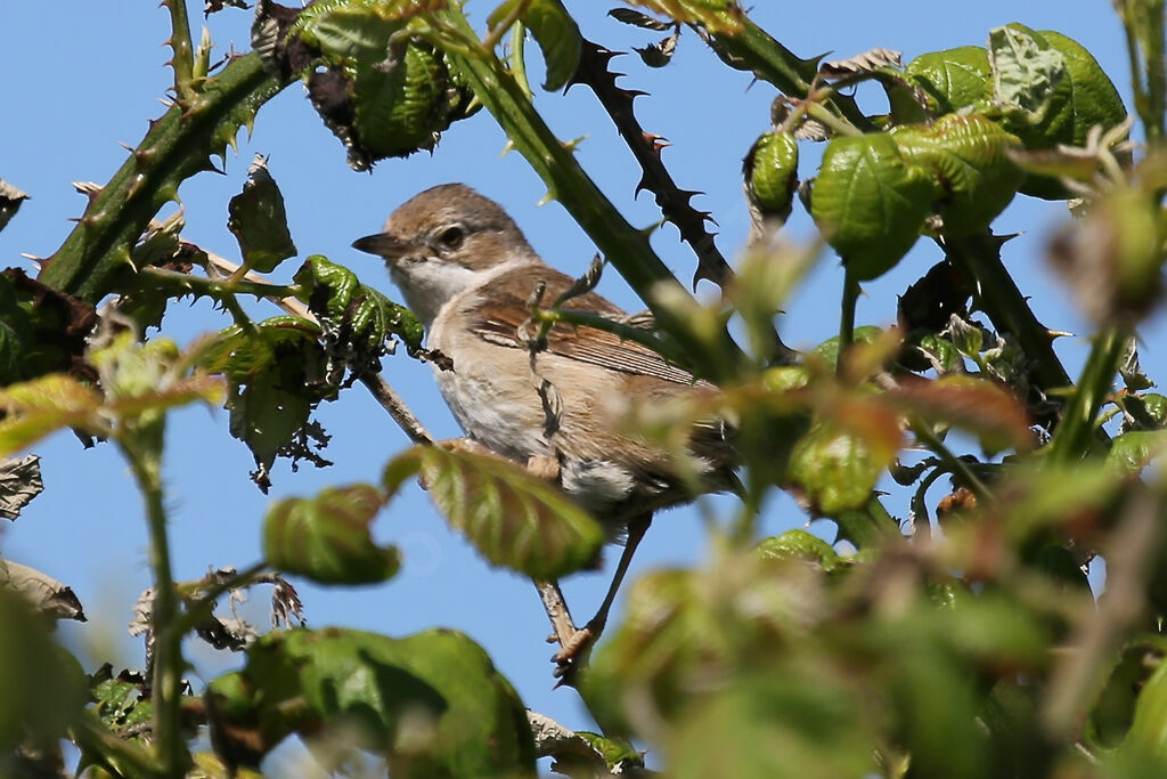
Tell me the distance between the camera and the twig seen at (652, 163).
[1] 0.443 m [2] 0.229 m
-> [1] 0.443 m
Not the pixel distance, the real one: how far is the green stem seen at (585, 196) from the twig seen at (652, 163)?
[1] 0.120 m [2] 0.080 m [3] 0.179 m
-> [2] 0.080 m
